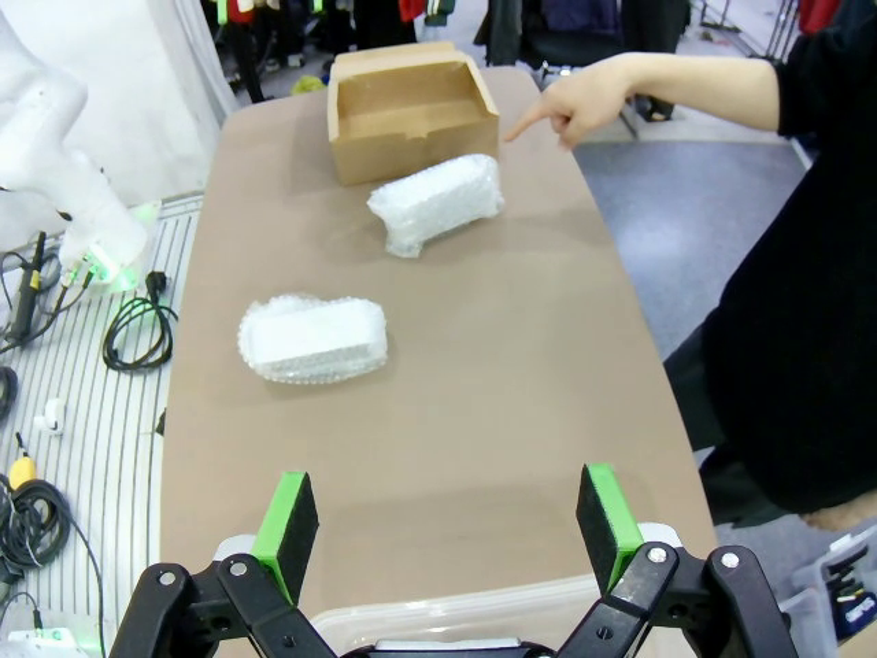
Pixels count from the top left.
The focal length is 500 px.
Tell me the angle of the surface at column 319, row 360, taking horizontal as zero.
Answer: Roughly 89 degrees.
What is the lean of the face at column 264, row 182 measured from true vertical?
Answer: Roughly 90 degrees.
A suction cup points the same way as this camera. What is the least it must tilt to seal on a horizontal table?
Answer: Roughly 32 degrees.
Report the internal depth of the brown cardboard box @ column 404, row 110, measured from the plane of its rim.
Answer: Roughly 8.7 centimeters.
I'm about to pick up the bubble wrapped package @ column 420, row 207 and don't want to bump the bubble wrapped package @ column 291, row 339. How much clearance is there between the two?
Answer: Roughly 12.5 centimeters.
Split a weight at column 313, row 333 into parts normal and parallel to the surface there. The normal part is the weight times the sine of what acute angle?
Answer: Roughly 77 degrees.
